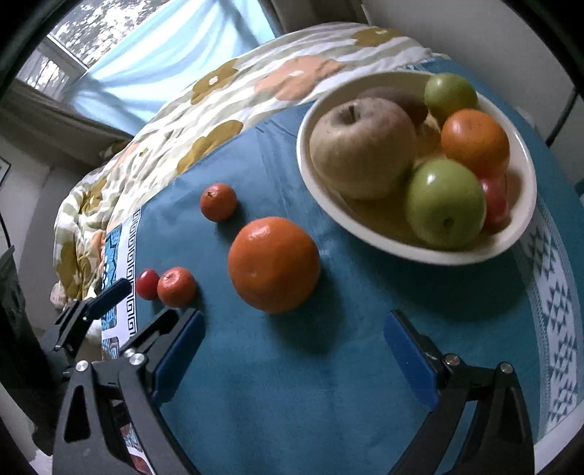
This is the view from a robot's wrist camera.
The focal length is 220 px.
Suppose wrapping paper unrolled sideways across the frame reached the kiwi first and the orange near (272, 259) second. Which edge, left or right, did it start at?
right
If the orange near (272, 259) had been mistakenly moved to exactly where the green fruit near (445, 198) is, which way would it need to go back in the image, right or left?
left
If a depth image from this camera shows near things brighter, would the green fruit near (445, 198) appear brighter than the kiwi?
yes
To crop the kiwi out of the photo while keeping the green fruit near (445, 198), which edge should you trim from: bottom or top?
top
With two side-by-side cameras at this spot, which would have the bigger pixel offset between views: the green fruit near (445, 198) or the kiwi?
the green fruit
